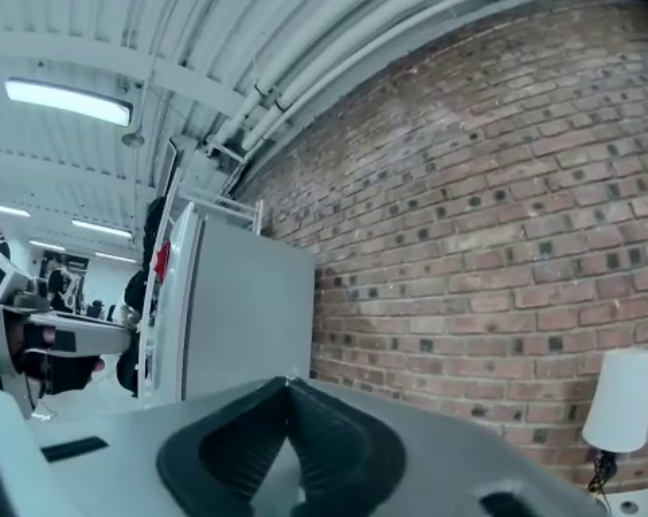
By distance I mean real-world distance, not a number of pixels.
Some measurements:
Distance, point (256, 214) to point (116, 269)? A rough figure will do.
Approximately 563 centimetres.
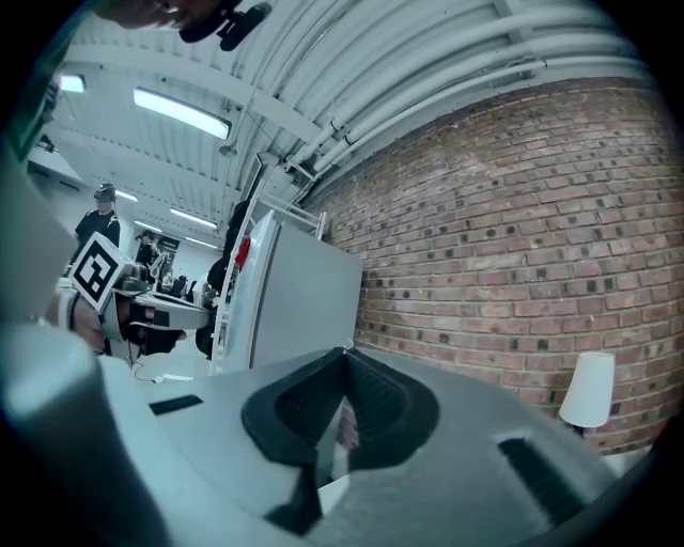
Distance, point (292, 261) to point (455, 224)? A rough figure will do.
Approximately 72 centimetres.
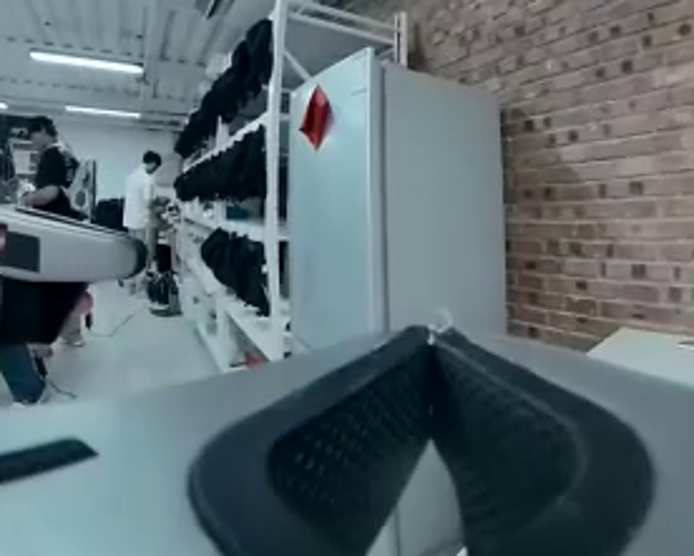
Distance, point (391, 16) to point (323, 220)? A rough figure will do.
Approximately 128 centimetres.
